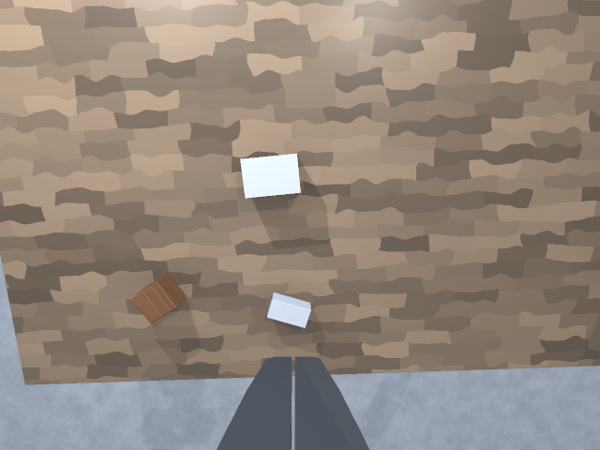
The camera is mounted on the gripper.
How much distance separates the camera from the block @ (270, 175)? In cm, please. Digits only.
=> 36.3
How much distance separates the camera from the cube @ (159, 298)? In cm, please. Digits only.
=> 38.9
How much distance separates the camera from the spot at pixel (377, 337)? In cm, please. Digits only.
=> 44.1
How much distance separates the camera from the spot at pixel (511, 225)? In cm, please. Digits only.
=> 41.7
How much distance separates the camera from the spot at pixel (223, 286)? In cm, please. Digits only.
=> 42.6
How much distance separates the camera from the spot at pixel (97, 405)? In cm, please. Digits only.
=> 131.7
